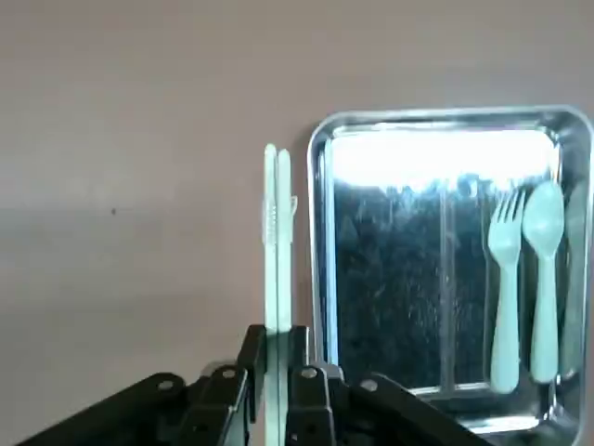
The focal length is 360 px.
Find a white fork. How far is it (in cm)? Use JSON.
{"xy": [506, 222], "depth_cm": 27.2}
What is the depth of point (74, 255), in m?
0.259
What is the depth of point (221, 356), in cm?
27.2
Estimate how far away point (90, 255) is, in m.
0.259
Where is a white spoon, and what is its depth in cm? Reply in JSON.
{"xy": [543, 223], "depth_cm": 27.0}
